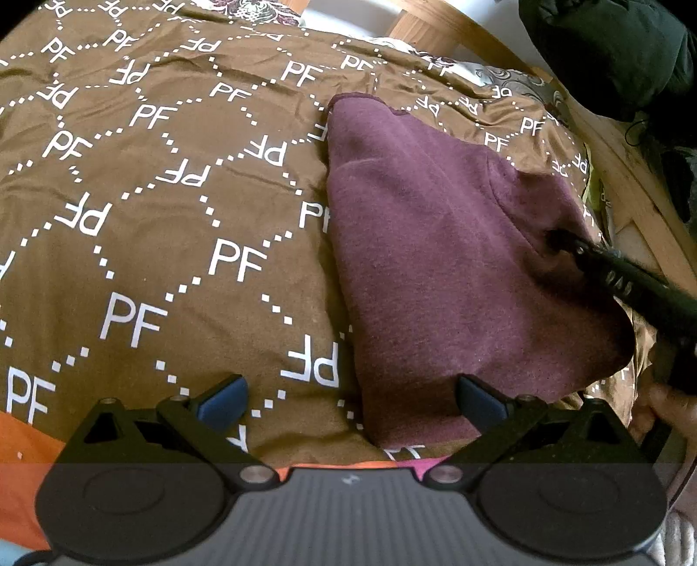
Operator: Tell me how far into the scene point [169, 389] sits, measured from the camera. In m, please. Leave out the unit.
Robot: 0.127
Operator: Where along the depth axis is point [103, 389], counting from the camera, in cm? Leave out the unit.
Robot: 11.0
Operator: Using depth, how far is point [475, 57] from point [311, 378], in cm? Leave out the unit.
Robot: 60.5
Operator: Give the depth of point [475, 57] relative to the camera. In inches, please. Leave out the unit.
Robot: 16.9
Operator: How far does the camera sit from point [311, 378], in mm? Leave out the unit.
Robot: 163
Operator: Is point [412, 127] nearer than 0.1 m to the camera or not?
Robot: no
